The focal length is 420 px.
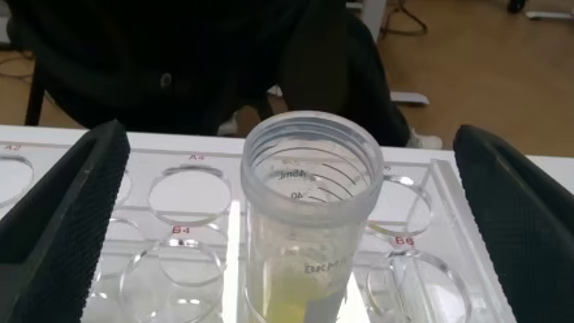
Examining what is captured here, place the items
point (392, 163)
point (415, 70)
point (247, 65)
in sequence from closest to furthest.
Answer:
point (392, 163) → point (247, 65) → point (415, 70)

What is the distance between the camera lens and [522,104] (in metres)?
1.760

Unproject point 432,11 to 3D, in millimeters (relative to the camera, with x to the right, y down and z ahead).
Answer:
(832, -864, 2464)

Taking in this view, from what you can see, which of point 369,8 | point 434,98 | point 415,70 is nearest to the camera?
point 369,8

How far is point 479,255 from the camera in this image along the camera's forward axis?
230mm

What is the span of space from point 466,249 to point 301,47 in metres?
0.578

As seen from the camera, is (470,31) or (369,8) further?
(470,31)

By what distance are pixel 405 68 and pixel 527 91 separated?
512 millimetres

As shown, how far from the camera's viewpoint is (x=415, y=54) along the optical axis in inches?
79.85

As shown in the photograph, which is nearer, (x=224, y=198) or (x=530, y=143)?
(x=224, y=198)

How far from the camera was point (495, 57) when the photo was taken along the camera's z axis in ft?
6.792

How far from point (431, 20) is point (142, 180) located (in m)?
2.404

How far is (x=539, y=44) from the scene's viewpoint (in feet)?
7.263

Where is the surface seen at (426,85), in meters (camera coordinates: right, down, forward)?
(0.582, -0.321, 1.813)

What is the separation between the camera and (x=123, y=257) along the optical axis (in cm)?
20.1

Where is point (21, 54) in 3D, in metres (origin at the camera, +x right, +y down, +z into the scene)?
(-1.142, -0.461, 1.728)

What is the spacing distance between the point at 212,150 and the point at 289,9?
0.496 meters

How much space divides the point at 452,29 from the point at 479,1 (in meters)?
0.544

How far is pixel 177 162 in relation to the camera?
0.261 m

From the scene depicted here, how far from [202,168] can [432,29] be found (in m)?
2.266

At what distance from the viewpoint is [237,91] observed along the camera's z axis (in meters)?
0.747

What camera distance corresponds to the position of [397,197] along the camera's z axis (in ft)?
0.826

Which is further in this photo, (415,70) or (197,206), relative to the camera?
(415,70)
